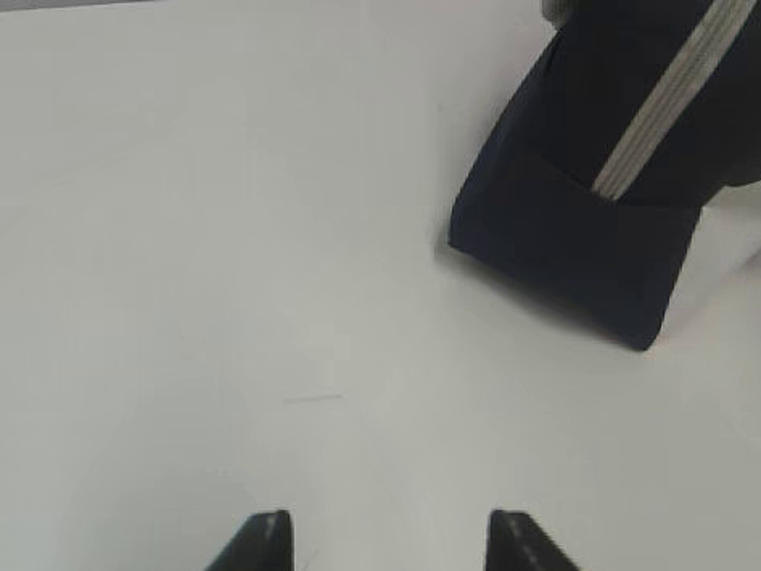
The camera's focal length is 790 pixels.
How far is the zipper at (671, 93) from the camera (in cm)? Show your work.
Physical span: about 1.6 cm
Edge pixels: (656, 83), (688, 105)
Span in pixels = sqrt((688 - 656)^2 + (105 - 83)^2) = 39 px
Depth = focal length * physical span / span in pixels = 790 * 1.6 / 39 = 32.4 cm
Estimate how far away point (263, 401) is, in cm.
42.4
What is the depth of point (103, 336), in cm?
45.0
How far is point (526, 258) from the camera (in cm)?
41.6
